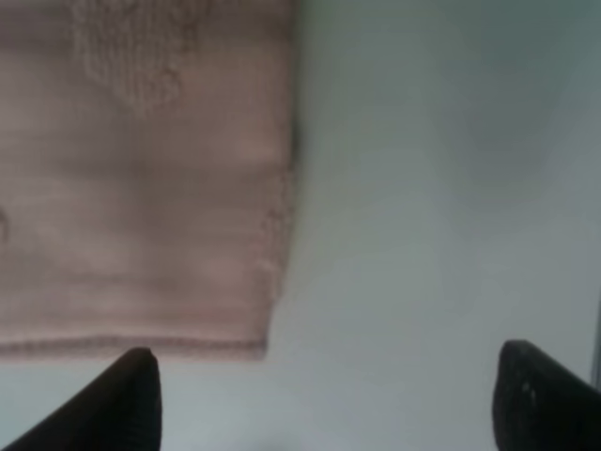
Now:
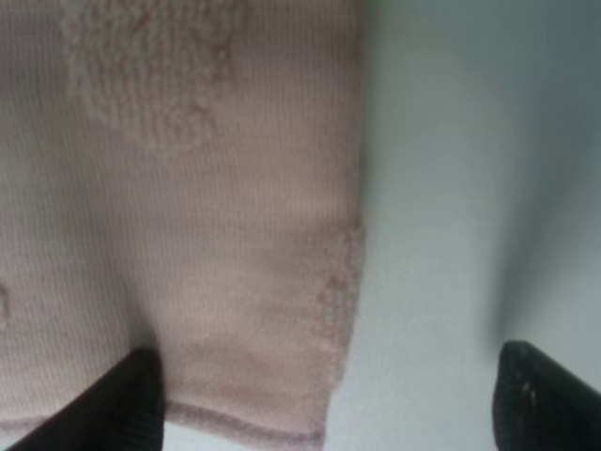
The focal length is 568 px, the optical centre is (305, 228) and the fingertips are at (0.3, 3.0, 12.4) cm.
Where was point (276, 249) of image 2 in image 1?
[227, 187]
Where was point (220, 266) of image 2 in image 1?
[182, 202]
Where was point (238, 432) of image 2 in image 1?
[197, 349]
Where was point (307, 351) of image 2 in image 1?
[253, 272]
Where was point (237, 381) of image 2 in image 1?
[194, 304]
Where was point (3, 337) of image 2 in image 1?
[1, 262]
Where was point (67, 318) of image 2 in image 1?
[55, 246]
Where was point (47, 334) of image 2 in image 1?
[39, 260]
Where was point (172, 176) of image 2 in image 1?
[147, 123]
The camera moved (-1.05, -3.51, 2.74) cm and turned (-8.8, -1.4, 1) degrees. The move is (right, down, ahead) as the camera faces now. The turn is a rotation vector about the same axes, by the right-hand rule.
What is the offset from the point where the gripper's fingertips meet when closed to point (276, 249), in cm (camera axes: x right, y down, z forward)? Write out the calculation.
Same point in image 1: (227, 187)
Lens distortion: small
Corrected for the turn = (227, 187) rotated by (8.8, 1.4, -1) degrees = (238, 99)
Shift in y = 99 - 249 = -150 px
Pixels from centre = 99 - 228 = -129 px
Depth = (focal length * move down - pixels from centre * move ahead) / shift = (568 * (-3.51) - (-129) * 2.74) / (-150) = (-1993.68 - (-353.46)) / (-150) = -1640.22 / (-150) = 10.9 cm
Right of the camera = (x - centre x) * depth / focal length = (276 - 305) * 10.9 / 568 = -0.6 cm
Down from the camera = (y - centre y) * depth / focal length = (249 - 228) * 10.9 / 568 = 0.4 cm
From the fingertips = (right, down, depth) - fingertips = (-0.6, 0.4, 10.9) - (0.3, 3.0, 12.4) = (-0.9, -2.6, -1.5) cm
Between the fingers? no
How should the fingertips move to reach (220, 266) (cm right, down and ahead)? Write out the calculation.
Same point in image 1: (182, 202)
Lens distortion: small
Corrected for the turn = (182, 202) rotated by (8.8, 1.4, -1) degrees = (193, 116)
Shift in y = 116 - 266 = -150 px
Pixels from centre = 116 - 228 = -112 px
Depth = (focal length * move down - pixels from centre * move ahead) / shift = (568 * (-3.51) - (-112) * 2.74) / (-150) = (-1993.68 - (-306.88)) / (-150) = -1686.8 / (-150) = 11.2 cm
Right of the camera = (x - centre x) * depth / focal length = (220 - 305) * 11.2 / 568 = -1.7 cm
Down from the camera = (y - centre y) * depth / focal length = (266 - 228) * 11.2 / 568 = 0.7 cm
From the fingertips = (right, down, depth) - fingertips = (-1.7, 0.7, 11.2) - (0.3, 3.0, 12.4) = (-2.0, -2.3, -1.2) cm
Between the fingers? no
